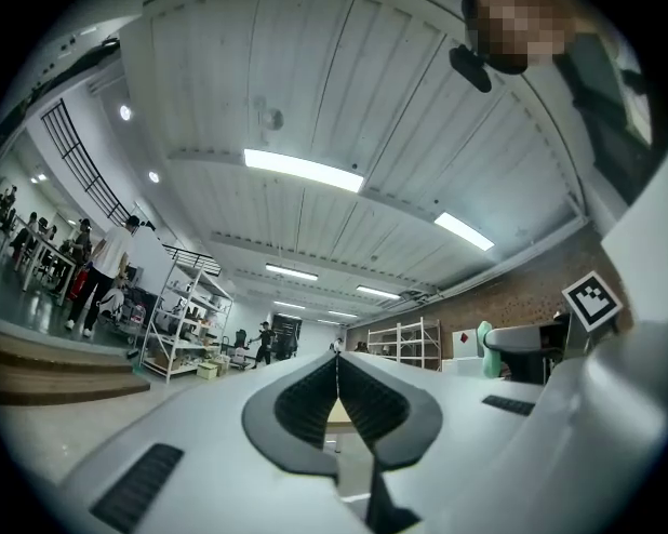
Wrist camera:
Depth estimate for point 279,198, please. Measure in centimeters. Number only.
235
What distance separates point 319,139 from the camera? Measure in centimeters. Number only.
154
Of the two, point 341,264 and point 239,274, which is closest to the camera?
point 341,264
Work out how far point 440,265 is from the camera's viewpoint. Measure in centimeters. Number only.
330
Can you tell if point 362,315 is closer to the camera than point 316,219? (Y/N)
N
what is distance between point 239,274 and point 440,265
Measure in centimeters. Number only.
576
